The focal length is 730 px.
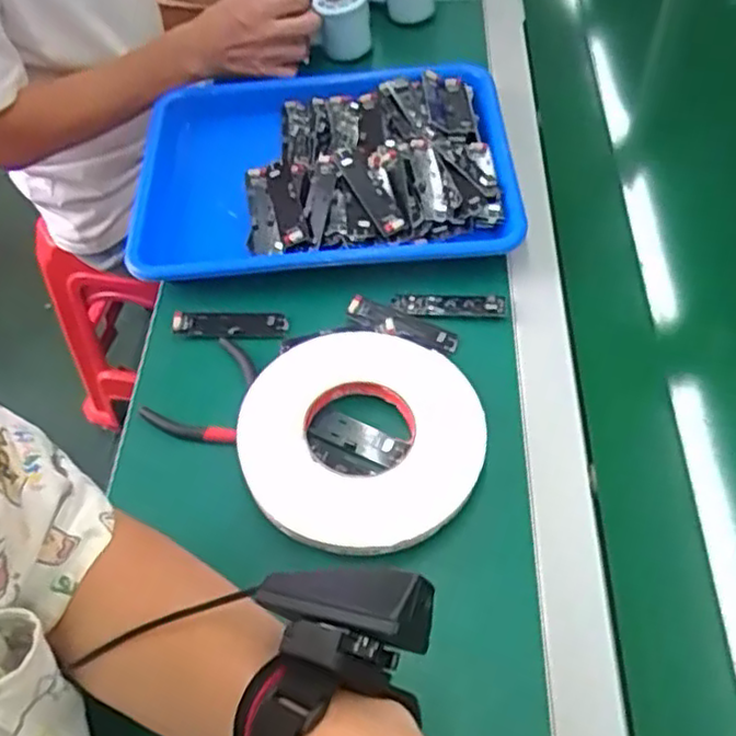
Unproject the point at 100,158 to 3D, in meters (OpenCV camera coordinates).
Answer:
(-0.302, -0.236, 0.828)

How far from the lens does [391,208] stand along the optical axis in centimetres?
60.2

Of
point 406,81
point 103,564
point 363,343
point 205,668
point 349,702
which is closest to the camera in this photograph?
point 349,702

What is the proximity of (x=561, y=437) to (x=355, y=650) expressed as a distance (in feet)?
0.972

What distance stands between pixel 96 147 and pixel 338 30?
0.296 m

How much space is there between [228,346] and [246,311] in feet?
0.123

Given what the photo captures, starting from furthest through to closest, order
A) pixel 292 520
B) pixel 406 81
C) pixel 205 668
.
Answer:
pixel 406 81
pixel 292 520
pixel 205 668

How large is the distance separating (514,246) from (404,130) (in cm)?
16.7

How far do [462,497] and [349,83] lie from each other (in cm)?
43.8

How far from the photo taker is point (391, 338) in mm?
563

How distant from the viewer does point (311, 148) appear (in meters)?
0.692

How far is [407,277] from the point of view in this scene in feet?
1.979

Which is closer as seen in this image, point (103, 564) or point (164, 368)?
point (103, 564)

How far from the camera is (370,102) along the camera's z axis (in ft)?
2.319

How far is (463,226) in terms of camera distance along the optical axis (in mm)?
615

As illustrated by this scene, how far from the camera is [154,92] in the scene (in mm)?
760

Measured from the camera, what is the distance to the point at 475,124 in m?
0.679

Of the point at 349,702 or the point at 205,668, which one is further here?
the point at 205,668

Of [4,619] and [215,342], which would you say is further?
[215,342]

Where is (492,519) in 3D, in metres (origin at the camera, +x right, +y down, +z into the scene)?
(0.085, 0.104, 0.503)

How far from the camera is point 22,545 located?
35.5 centimetres

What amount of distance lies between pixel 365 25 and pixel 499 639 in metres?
0.608

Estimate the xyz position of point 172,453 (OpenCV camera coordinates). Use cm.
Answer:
(-14.7, 6.4, 55.1)
